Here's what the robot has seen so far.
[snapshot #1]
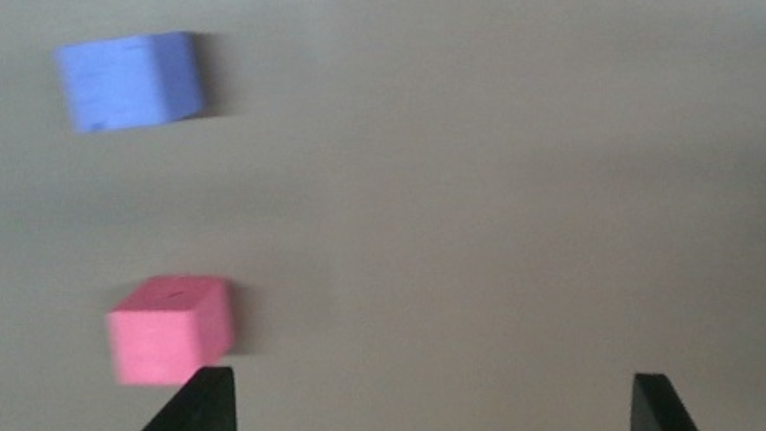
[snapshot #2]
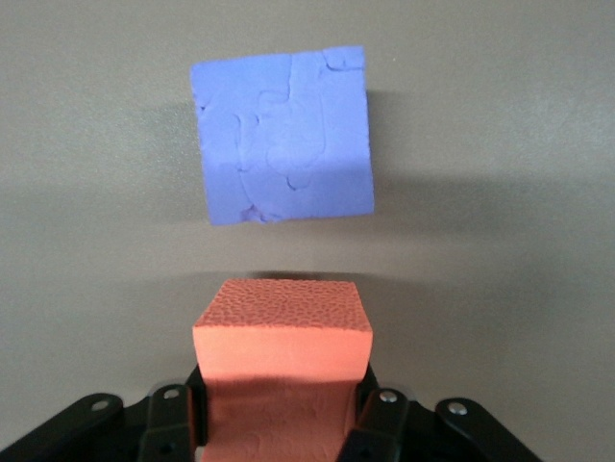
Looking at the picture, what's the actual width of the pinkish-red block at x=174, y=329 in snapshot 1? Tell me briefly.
About 9.1 cm.
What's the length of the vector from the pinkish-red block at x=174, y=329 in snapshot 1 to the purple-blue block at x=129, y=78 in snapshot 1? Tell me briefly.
That's roughly 18.2 cm.
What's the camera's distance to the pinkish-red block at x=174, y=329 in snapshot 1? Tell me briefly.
The camera is 48.1 cm from the pinkish-red block at x=174, y=329 in snapshot 1.
